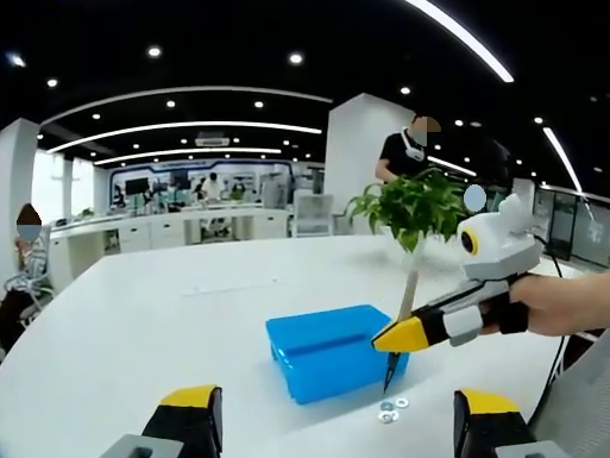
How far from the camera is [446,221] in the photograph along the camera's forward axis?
702 mm

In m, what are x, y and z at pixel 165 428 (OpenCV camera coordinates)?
(-0.051, 0.063, 0.055)

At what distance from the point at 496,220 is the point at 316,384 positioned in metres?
0.244

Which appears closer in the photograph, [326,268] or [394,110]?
[326,268]

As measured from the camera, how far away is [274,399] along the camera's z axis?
0.232 m

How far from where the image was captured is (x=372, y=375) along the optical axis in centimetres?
25.0

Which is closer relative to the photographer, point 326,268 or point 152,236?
point 326,268

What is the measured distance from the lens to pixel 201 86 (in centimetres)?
305.7

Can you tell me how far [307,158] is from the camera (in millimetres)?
5422

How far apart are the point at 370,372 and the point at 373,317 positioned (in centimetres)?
11.4

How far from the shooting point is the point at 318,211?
10.300 ft

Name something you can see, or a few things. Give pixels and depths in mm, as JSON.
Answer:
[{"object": "potted plant", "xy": [410, 209], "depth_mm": 669}, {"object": "container", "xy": [327, 346], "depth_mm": 334}]

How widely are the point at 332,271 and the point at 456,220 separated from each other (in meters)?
0.434

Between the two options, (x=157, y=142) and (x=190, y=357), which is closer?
(x=190, y=357)

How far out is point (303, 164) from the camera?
17.784ft

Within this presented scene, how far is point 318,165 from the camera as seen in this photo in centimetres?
560.6

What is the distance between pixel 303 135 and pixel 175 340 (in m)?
5.392

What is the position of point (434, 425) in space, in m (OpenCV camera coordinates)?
(0.128, 0.198, 0.172)
